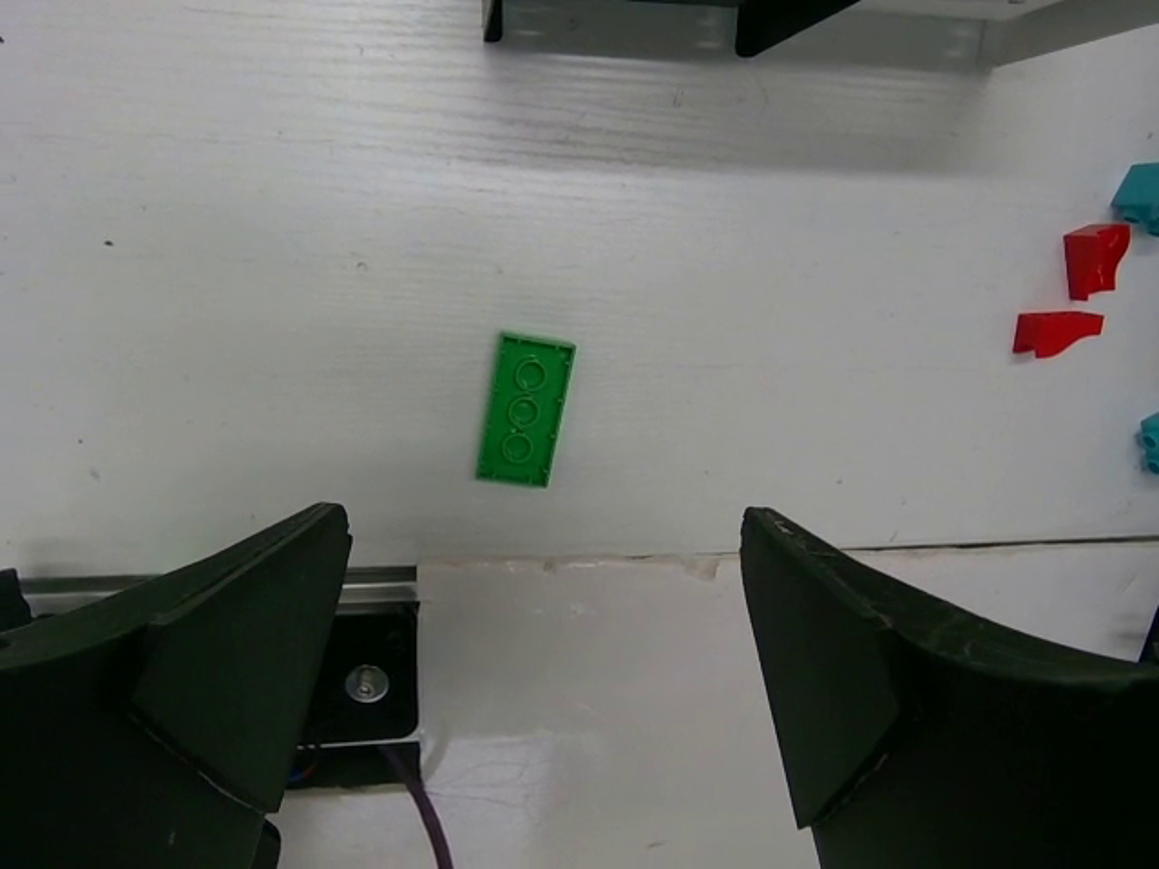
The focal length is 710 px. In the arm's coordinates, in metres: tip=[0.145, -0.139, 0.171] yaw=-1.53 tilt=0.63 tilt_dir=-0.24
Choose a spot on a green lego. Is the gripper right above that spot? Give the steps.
Green lego: pixel (533, 366)
Where the gripper would land: (479, 376)
Gap right in the image ≈ 0.022 m
Gap up in the image ≈ 0.004 m
Image right, in the arm's axes = (cos(yaw), sin(yaw)) = (cos(-1.53), sin(-1.53)) = (0.041, -0.999)
Image up, in the arm's axes = (-sin(yaw), cos(yaw)) = (0.999, 0.041)
Move = gap right × image right + gap up × image up = 0.022 × (0.041, -0.999) + 0.004 × (0.999, 0.041) = (0.005, -0.022) m
New position = tip + move = (0.145, -0.139) + (0.005, -0.022) = (0.150, -0.161) m
Length of the move = √(0.005² + (-0.022)²) = 0.023 m
Lined up (within 0.02 m)? 0.023 ≥ 0.02, so no
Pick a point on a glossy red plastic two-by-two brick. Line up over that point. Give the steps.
Glossy red plastic two-by-two brick: pixel (1096, 248)
Where the gripper would land: (479, 376)
Gap right in the image ≈ 0.276 m
Gap up in the image ≈ 0.053 m
Image right, in the arm's axes = (cos(yaw), sin(yaw)) = (cos(-1.53), sin(-1.53)) = (0.041, -0.999)
Image up, in the arm's axes = (-sin(yaw), cos(yaw)) = (0.999, 0.041)
Move = gap right × image right + gap up × image up = 0.276 × (0.041, -0.999) + 0.053 × (0.999, 0.041) = (0.064, -0.274) m
New position = tip + move = (0.145, -0.139) + (0.064, -0.274) = (0.209, -0.413) m
Length of the move = √(0.064² + (-0.274)²) = 0.281 m
Already lined up (within 0.02 m)? 0.281 ≥ 0.02, so no
